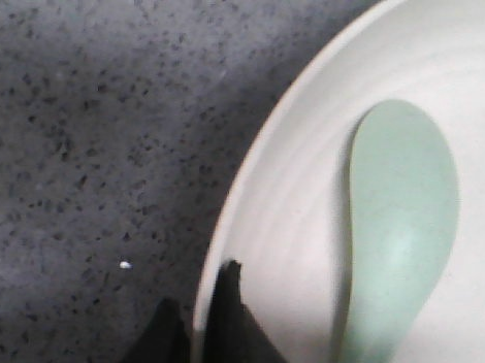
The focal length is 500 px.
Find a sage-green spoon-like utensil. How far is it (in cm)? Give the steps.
Pixel: (403, 179)
Opposite edges: (351, 260), (443, 268)
Size in the image = sqrt((443 - 351)^2 + (268 - 260)^2) = 92 px
Physical size ≈ 3.1 cm
Distance = focal length * physical size / size in the image = 500 * 3.1 / 92 = 16.8 cm
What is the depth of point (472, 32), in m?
0.152
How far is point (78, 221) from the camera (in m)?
0.142
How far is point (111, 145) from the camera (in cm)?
14.5
